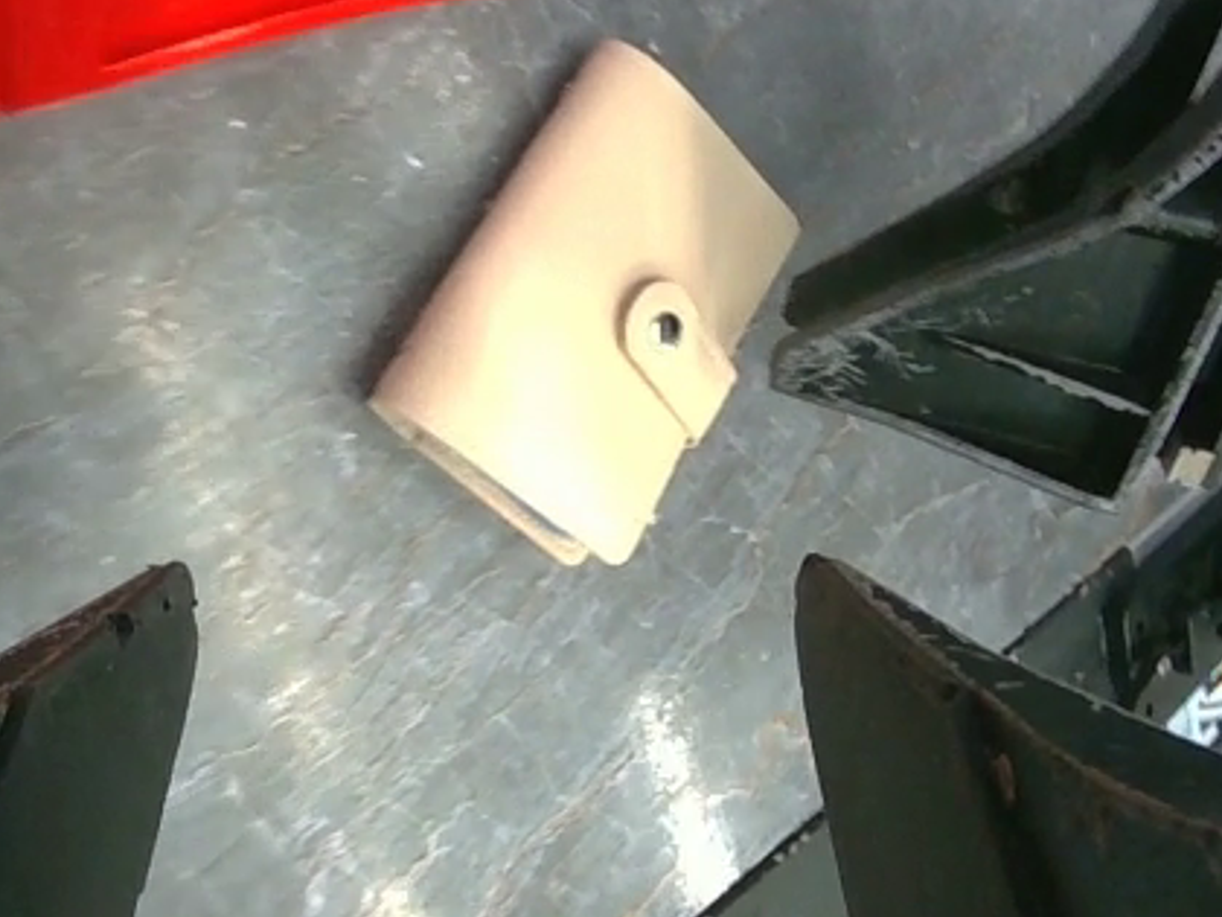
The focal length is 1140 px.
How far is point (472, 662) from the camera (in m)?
0.281
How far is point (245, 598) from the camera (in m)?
0.245
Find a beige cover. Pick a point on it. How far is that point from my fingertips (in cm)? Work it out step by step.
Where the fingertips would meet: at (490, 591), depth ≈ 14.9 cm
Beige cover: at (562, 365), depth ≈ 26.1 cm
Ahead = object depth − fingertip depth = 26.1 − 14.9 = 11.2 cm
Right of the fingertips ≈ 1.5 cm
Down from the fingertips ≈ -3.7 cm
Total distance = √(ahead² + right² + down²) = √(11.2² + 1.5² + (-3.7)²) = 11.9 cm
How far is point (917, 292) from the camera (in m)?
0.248
